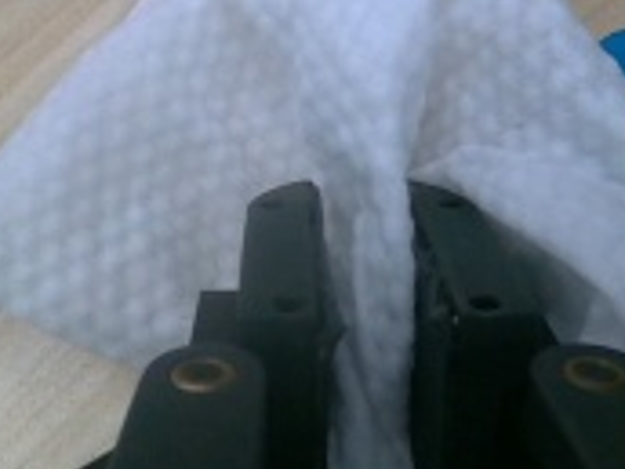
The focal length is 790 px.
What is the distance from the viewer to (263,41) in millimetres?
94

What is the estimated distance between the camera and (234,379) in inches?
2.51

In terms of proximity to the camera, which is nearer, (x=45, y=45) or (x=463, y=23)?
(x=463, y=23)

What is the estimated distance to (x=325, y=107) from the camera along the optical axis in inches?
3.46

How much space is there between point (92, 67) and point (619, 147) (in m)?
0.06

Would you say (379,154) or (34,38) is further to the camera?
(34,38)

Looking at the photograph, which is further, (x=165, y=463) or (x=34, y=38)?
(x=34, y=38)

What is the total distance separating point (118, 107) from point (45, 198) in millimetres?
14

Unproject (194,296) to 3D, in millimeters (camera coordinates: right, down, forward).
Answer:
(-15, 8, 97)

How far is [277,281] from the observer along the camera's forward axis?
7.5 cm

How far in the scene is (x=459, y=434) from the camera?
0.07 m

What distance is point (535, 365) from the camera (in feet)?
0.22

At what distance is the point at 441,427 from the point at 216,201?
41 millimetres

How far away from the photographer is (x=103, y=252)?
9.6cm

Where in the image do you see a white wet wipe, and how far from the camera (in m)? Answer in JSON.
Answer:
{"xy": [365, 38], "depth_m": 0.087}

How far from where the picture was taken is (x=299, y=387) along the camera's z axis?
0.231 feet

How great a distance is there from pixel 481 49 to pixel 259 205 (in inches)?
1.20

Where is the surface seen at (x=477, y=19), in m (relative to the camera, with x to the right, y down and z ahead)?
(0.019, -0.024, 0.089)
